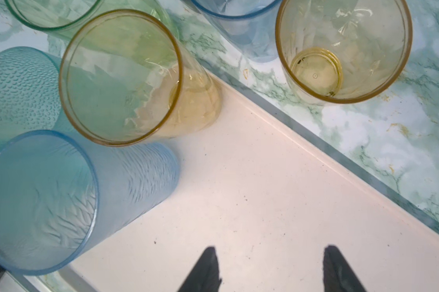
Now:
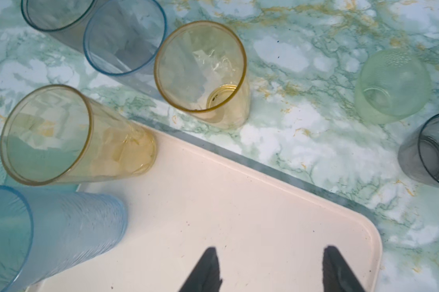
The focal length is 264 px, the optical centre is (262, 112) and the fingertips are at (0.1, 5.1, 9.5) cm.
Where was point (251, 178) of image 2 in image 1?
[326, 167]
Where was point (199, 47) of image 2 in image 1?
out of view
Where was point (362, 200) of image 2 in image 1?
out of view
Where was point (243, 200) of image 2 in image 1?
[313, 190]
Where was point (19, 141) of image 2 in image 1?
[81, 74]
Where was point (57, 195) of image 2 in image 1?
[120, 152]
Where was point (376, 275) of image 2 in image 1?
out of view
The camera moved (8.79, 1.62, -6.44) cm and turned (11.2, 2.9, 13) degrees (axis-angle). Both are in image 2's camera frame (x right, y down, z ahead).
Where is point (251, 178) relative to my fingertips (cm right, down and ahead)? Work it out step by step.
Same point in image 1: (326, 167)
Lens distortion: small
Corrected for the turn = (326, 167) rotated by (-11.2, -2.9, -13) degrees = (332, 207)
Disparity in x = 332 - 251 = 81 px
Pixels from centre = 332 - 262 = 70 px
Depth = (focal length * move right - pixels from centre * move ahead) / disparity = (264 * 8.79 - 70 * (-6.44)) / 81 = (2320.56 - (-450.8)) / 81 = 2771.36 / 81 = 34.2 cm
Right of the camera: about -1.5 cm
Down from the camera: about 8.1 cm
Offset = (right, down, depth) - fingertips = (-1.5, 8.1, 34.2) - (0.1, 5.1, 9.5) = (-1.6, 3.0, 24.7) cm
Is that point where the fingertips would close? no
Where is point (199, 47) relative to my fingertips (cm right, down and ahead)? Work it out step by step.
Same point in image 1: out of view, so can't triangulate
Estimated depth: about 27.1 cm
Right of the camera: about -6.5 cm
Down from the camera: about -6.3 cm
Offset = (right, down, depth) - fingertips = (-6.5, -6.3, 27.1) - (0.1, 5.1, 9.5) = (-6.6, -11.4, 17.6) cm
Is that point where the fingertips would close? no
